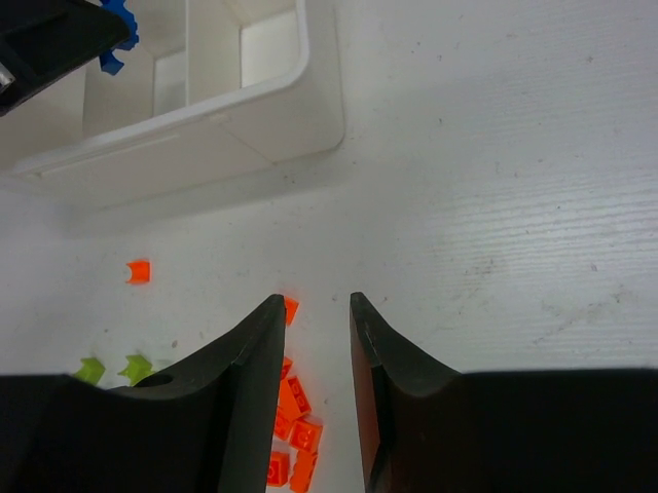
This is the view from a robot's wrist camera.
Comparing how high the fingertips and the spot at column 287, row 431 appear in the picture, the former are higher.
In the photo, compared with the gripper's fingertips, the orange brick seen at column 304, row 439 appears lower.
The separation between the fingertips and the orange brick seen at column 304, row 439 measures 135 mm.
